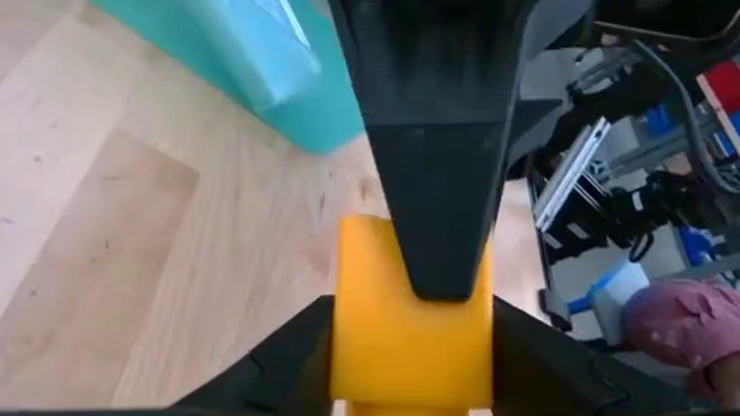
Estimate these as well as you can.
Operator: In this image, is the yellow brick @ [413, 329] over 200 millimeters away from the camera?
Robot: Nope
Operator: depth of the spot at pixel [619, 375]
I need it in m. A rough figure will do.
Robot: 0.06
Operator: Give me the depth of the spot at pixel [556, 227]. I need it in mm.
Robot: 690
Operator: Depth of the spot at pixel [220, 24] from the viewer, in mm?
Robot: 257
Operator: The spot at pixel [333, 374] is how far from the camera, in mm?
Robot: 87
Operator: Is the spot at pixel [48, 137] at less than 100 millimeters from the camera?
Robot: Nope
